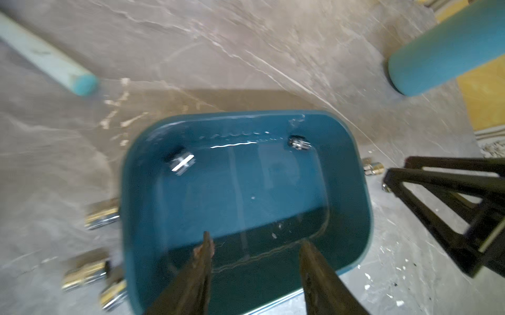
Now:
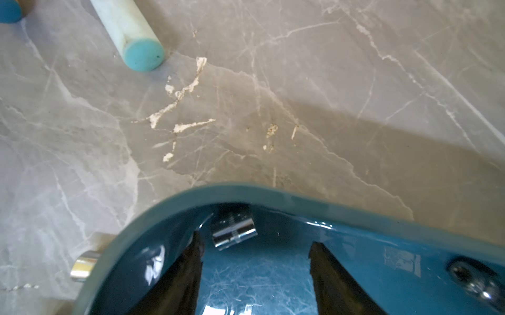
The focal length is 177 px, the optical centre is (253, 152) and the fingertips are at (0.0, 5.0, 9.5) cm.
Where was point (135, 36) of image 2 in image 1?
[78, 73]
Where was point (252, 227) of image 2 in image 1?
[191, 155]
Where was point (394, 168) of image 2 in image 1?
[253, 108]
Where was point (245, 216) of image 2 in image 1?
[185, 151]
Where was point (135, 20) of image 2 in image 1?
[73, 64]
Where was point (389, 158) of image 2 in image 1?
[250, 104]
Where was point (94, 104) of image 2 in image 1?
[52, 126]
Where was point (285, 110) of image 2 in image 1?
[189, 96]
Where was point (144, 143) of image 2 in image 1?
[103, 139]
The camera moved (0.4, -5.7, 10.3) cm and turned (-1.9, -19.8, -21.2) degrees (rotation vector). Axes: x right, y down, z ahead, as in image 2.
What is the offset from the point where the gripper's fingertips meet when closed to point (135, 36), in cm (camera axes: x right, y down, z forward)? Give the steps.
Match in image 1: (78, 73)
Lens distortion: small
Without the rotation = (78, 73) rotated by (1.9, 19.8, 21.2) degrees = (199, 44)
Shift in x = 199 - 135 = 64 px
Pixels from centre = 199 - 253 = -54 px
Depth = (focal length * move right - pixels from centre * move ahead) / shift = (177 * 0.4 - (-54) * 10.3) / 64 = (70.8 - (-556.2)) / 64 = 627 / 64 = 9.8 cm
Right of the camera ≈ -6.6 cm
Down from the camera ≈ -6.1 cm
From the fingertips = (right, down, depth) - fingertips = (-6.6, -6.1, 9.8) - (0.0, 5.0, 9.5) = (-6.6, -11.1, 0.3) cm
Between the fingers? no
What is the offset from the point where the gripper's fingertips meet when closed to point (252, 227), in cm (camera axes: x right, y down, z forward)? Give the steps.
Match in image 1: (191, 155)
Lens distortion: small
Without the rotation = (191, 155) rotated by (1.9, 19.8, 21.2) degrees = (257, 139)
Shift in y = 139 - 227 = -88 px
Pixels from centre = 139 - 152 = -13 px
Depth = (focal length * move down - pixels from centre * move ahead) / shift = (177 * (-5.7) - (-13) * 10.3) / (-88) = (-1008.9 - (-133.9)) / (-88) = -875 / (-88) = 9.9 cm
Right of the camera ≈ 0.0 cm
Down from the camera ≈ 4.0 cm
From the fingertips = (right, down, depth) - fingertips = (0.0, 4.0, 9.9) - (0.0, 5.0, 9.5) = (0.0, -1.0, 0.4) cm
Between the fingers? maybe
